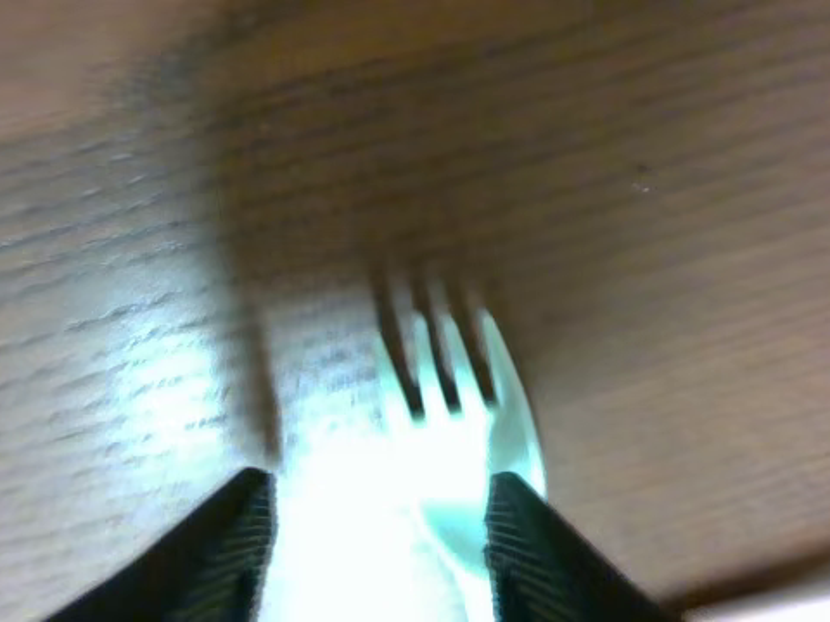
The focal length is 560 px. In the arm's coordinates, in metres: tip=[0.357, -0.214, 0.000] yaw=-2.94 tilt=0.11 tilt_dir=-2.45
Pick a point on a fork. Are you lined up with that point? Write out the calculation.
Fork: pixel (476, 441)
Spot straight below the gripper: (370, 471)
Gap right in the image ~ 0.020 m
Gap up in the image ~ 0.007 m
Image right, in the arm's axes = (cos(yaw), sin(yaw)) = (cos(-2.94), sin(-2.94)) = (-0.980, -0.200)
Image up, in the arm's axes = (-sin(yaw), cos(yaw)) = (0.200, -0.980)
Move = gap right * image right + gap up * image up = 0.020 * (-0.980, -0.200) + 0.007 * (0.200, -0.980) = (-0.018, -0.011) m
Target = tip + move = (0.357, -0.214) + (-0.018, -0.011) = (0.339, -0.225) m
Distance to move = sqrt((-0.018)**2 + (-0.011)**2) = 0.021 m
Lined up (within 0.02 m)? 0.021 >= 0.02, so no
